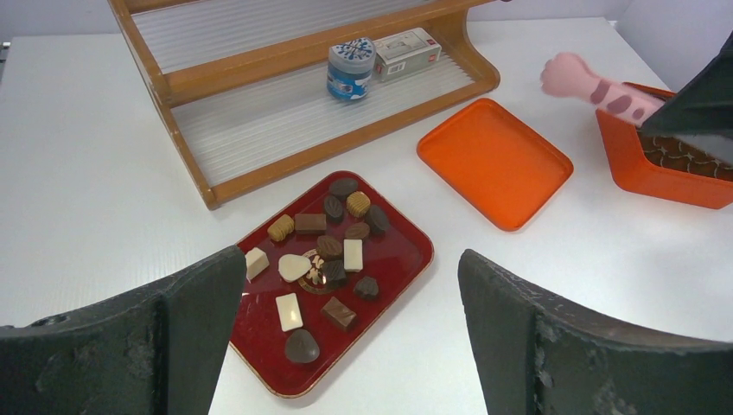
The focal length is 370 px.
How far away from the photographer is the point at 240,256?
0.143 metres

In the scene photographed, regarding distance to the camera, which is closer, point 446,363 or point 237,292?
point 237,292

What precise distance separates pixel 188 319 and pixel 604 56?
2.933 feet

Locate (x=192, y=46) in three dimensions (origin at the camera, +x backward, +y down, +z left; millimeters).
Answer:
(-374, -165, 175)

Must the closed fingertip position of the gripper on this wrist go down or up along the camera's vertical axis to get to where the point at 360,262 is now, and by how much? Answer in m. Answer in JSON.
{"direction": "down", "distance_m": 0.042}

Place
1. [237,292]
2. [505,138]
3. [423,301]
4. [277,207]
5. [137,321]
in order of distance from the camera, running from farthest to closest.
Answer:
[505,138] > [277,207] > [423,301] > [237,292] > [137,321]

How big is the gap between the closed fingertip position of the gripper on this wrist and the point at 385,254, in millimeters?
302

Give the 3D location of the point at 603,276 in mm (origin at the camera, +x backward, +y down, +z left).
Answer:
(-482, 87, -311)

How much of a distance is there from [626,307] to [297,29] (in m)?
0.519

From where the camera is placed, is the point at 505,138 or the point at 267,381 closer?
the point at 267,381

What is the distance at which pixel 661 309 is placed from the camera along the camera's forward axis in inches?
18.48

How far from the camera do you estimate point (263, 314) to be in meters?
0.391

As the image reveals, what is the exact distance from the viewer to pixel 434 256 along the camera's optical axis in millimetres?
448

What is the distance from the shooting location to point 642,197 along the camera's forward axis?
56.3cm

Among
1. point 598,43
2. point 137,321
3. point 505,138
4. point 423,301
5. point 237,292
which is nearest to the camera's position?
point 137,321

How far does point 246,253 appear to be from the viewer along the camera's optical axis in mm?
405

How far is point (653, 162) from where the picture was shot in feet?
1.771

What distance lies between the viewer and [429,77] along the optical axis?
622mm

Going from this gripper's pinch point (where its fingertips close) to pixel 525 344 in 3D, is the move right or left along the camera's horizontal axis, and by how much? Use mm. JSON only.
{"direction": "right", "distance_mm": 43}

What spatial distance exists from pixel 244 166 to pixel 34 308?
0.849 feet

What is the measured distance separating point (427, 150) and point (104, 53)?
1.647ft

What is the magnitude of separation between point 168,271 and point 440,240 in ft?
1.044

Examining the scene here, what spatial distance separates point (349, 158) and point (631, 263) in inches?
16.05

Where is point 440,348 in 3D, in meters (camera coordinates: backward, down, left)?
(-0.406, 0.152, -0.082)

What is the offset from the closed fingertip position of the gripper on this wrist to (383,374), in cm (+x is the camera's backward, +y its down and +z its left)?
(-23.5, 15.3, -2.5)

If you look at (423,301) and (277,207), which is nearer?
(423,301)

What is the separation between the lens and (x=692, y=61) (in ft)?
2.356
